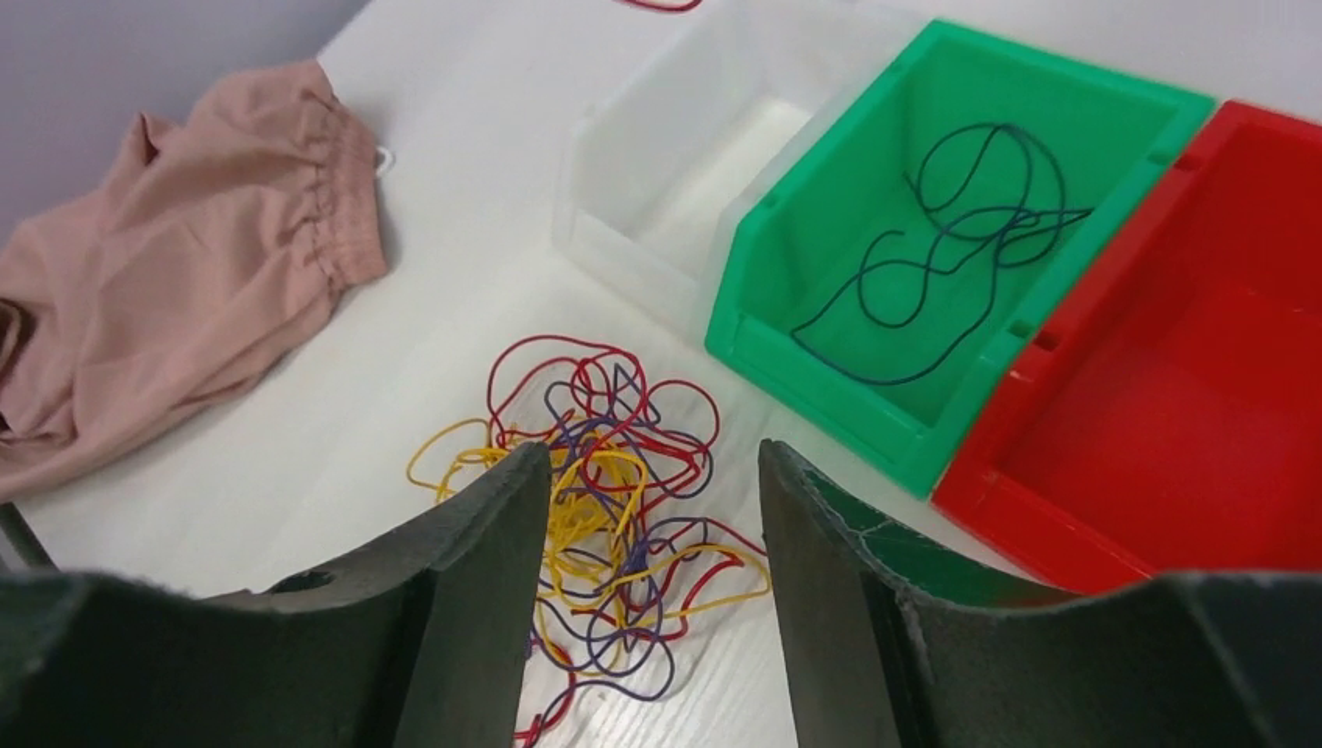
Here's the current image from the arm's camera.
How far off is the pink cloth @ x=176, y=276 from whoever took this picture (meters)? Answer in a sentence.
The camera sees the pink cloth @ x=176, y=276 at a depth of 0.444m.
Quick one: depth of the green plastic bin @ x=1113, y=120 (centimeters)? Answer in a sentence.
Along the camera's viewing axis, the green plastic bin @ x=1113, y=120 is 27.0cm out.
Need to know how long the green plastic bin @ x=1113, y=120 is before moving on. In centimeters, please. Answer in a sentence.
The maximum extent of the green plastic bin @ x=1113, y=120 is roughly 18.2cm.
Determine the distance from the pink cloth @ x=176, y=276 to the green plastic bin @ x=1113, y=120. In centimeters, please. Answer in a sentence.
As the crow flies, the pink cloth @ x=176, y=276 to the green plastic bin @ x=1113, y=120 is 53.5cm.
